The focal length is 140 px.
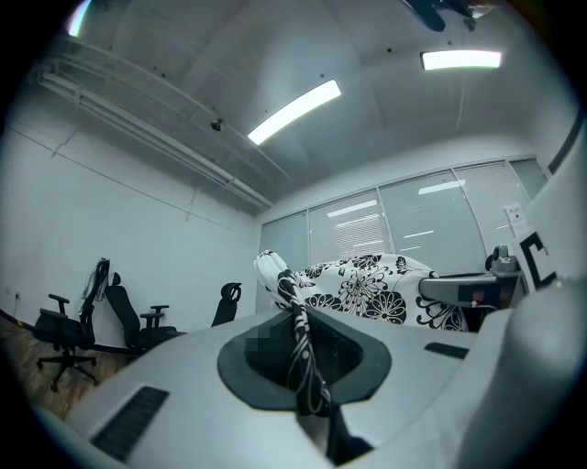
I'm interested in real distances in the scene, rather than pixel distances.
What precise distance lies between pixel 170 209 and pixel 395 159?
11.004ft

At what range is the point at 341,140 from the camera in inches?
85.52

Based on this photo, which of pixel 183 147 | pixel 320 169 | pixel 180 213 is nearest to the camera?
pixel 183 147

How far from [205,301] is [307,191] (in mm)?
2411

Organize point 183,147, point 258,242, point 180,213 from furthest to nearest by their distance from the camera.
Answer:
point 258,242 > point 180,213 > point 183,147

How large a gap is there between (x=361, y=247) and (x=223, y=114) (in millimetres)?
2994

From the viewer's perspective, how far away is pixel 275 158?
8.307 feet

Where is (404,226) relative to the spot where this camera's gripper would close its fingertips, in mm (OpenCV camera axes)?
(1260, -155, 1220)

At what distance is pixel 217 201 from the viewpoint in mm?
2375

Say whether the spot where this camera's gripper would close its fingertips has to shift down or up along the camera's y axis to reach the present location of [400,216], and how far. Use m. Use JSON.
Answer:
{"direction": "up", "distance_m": 0.277}

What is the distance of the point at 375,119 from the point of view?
1.71 m

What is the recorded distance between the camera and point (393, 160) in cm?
157.8

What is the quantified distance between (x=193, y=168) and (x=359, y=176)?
2.50 m

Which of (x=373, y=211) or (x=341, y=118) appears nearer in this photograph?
(x=373, y=211)

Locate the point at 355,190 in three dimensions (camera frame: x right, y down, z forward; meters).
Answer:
(0.869, -0.645, 1.806)

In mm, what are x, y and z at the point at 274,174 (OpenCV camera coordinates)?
(-411, -1319, 2815)

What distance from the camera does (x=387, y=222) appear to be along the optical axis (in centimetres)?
145.9

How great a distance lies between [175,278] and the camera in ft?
4.96

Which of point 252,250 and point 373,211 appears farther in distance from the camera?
point 252,250

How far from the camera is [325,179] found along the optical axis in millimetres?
2176

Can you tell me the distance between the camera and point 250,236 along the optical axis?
2793mm

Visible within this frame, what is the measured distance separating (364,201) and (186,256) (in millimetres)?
2623

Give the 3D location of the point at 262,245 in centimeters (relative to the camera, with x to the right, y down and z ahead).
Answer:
(-59.2, 18.2, 259.7)

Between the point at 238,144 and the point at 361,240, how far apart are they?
8.287 ft

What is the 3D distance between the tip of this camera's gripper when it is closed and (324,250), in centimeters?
179.5

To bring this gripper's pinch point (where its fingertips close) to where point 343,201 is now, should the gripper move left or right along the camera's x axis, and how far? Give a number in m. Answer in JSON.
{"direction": "right", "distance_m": 0.704}

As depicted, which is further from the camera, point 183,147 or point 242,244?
point 242,244
